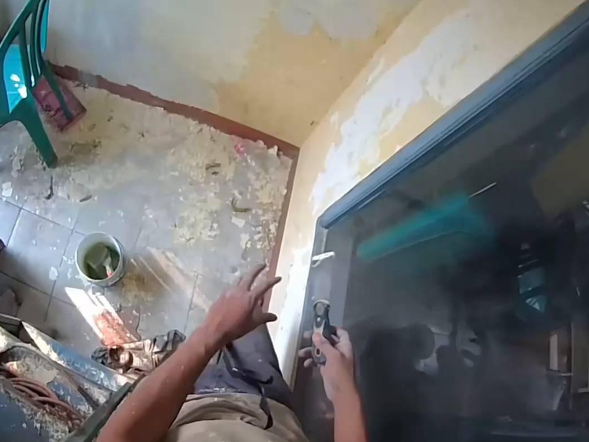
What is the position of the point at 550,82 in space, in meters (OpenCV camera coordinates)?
(0.415, -0.229, 0.416)

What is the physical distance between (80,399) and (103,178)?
1075 millimetres

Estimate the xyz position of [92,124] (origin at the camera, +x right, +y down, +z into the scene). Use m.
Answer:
(-0.973, -0.445, 1.395)

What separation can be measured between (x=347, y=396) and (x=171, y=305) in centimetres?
102.6

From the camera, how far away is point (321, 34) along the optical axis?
109.8cm

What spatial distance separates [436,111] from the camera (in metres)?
0.67

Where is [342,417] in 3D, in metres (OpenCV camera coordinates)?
(0.064, 0.292, 0.448)

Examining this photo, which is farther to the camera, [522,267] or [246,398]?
[522,267]

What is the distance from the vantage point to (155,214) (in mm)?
1426

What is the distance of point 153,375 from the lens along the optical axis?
0.38 m

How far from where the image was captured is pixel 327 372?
49.7cm

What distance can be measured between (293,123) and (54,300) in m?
1.32

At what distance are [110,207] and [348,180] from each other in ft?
3.38

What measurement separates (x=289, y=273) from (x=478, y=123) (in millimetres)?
861

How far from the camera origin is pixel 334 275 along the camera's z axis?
108.9 cm

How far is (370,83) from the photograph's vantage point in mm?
1075

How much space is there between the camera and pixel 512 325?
5.632ft

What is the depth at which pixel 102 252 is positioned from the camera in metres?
1.18

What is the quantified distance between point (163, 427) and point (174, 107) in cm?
155.6
